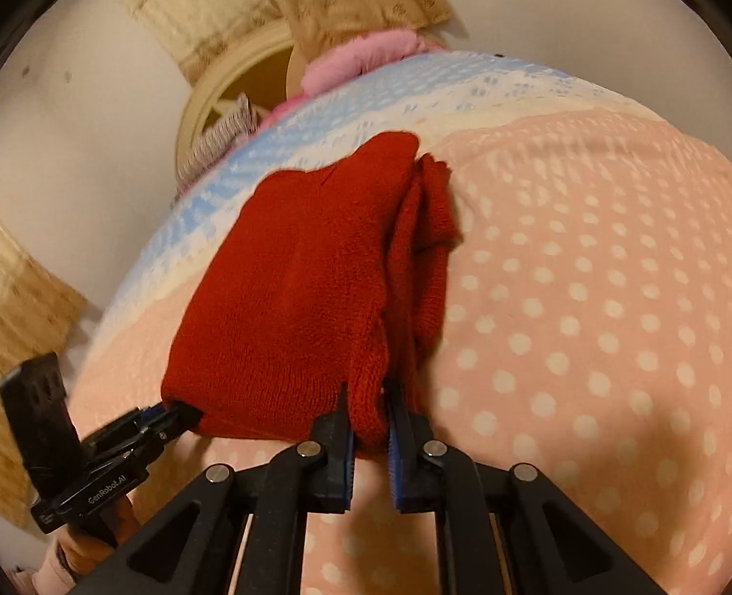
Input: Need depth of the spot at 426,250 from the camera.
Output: 15.2 centimetres
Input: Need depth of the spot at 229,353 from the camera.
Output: 13.2 centimetres
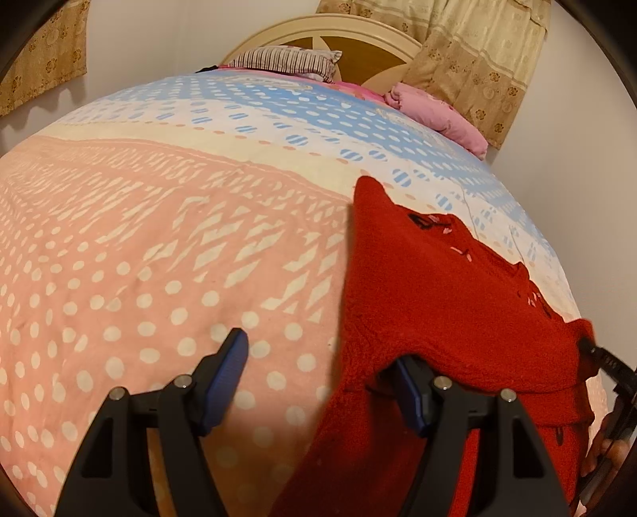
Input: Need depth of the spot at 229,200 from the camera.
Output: 15.5 centimetres
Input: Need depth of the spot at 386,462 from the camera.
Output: 7.3 centimetres
